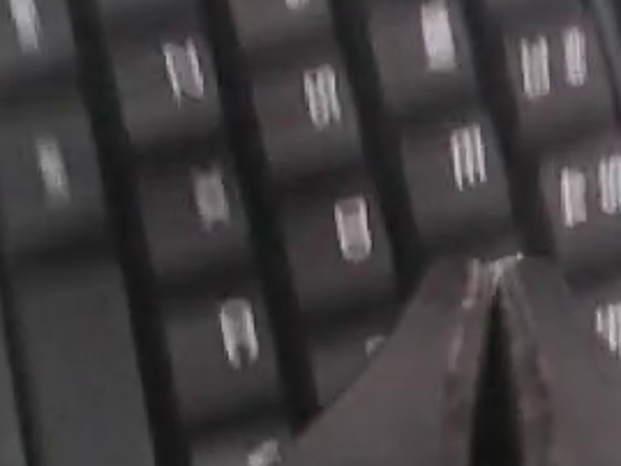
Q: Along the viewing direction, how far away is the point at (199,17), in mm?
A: 175 mm
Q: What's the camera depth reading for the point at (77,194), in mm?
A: 175 mm
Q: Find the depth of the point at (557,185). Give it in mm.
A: 164 mm
